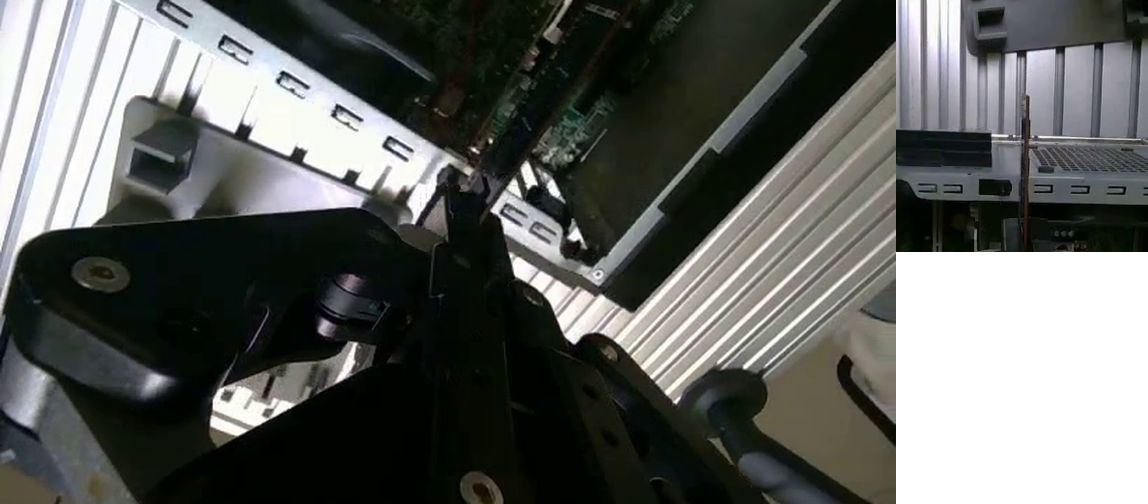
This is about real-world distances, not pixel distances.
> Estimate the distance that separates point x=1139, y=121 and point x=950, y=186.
About 0.248 m.
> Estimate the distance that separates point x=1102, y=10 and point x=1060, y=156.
About 0.170 m.
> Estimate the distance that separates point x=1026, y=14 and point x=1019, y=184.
About 0.208 m.
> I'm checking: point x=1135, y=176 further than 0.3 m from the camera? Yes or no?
No.
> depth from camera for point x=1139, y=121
About 0.404 m.
